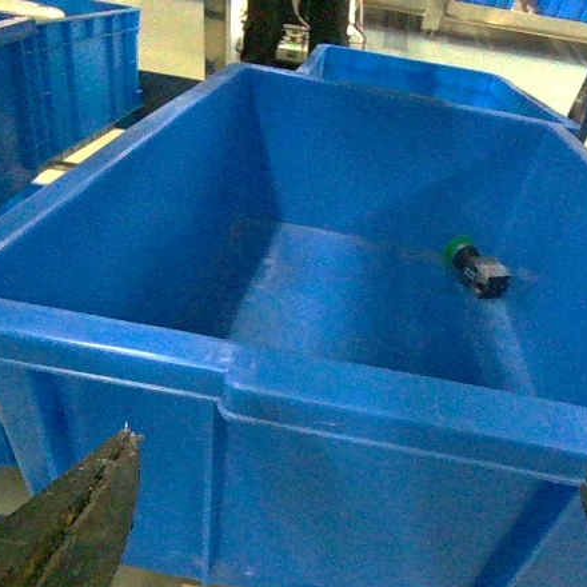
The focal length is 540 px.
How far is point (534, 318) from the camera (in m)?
0.492
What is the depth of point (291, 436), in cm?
19.5
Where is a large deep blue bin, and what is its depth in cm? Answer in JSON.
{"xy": [372, 434], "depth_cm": 16.6}
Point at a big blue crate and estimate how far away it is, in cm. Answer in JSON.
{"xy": [458, 86], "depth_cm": 93.8}
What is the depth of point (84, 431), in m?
0.212
